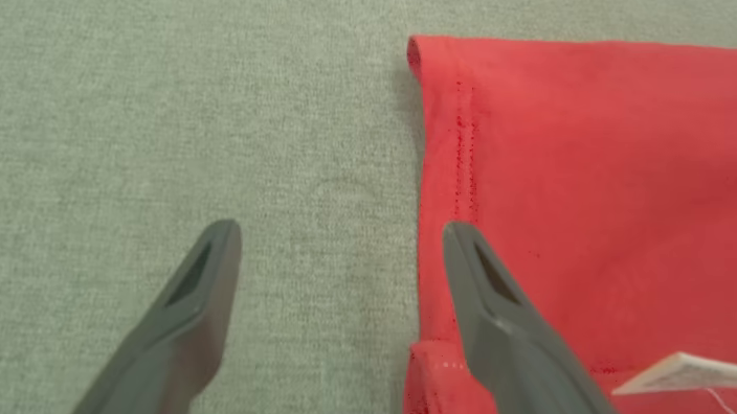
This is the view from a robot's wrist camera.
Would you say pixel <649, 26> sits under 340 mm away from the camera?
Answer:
Yes.
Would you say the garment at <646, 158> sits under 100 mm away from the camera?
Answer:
No.
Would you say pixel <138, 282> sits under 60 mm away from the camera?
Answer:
No.
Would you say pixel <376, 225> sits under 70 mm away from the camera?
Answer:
No.
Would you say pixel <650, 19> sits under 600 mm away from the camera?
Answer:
Yes.
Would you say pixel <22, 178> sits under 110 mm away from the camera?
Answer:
No.
